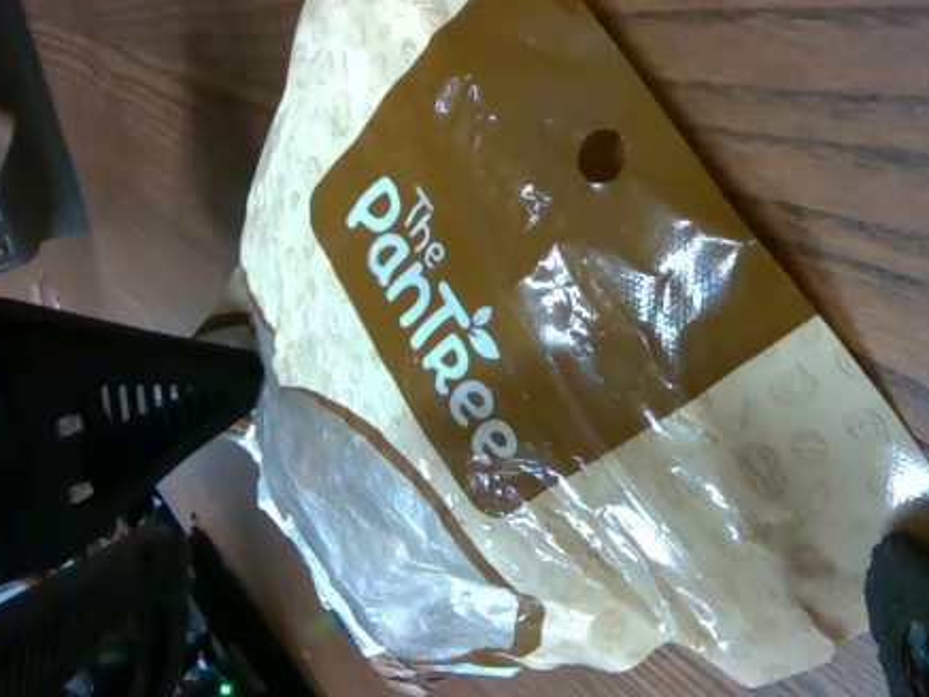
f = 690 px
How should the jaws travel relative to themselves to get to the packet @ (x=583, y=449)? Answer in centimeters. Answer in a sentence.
My fingers reach the packet @ (x=583, y=449) once I move 0.6 cm right, 0.4 cm up and 2.0 cm forward.

